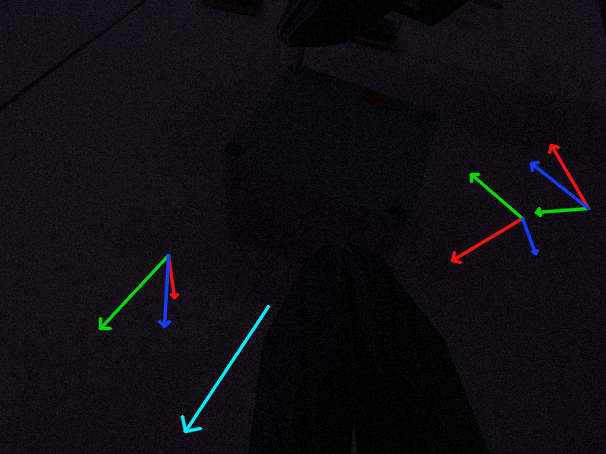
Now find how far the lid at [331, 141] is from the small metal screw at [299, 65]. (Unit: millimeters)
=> 49
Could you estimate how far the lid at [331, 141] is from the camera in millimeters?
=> 151
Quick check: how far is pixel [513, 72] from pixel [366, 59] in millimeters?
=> 130
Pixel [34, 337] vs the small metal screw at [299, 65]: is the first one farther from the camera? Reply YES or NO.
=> NO
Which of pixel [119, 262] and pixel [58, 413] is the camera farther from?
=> pixel [119, 262]
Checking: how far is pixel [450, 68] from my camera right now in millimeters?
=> 300
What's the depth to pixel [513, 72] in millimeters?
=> 311
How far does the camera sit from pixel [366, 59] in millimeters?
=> 288
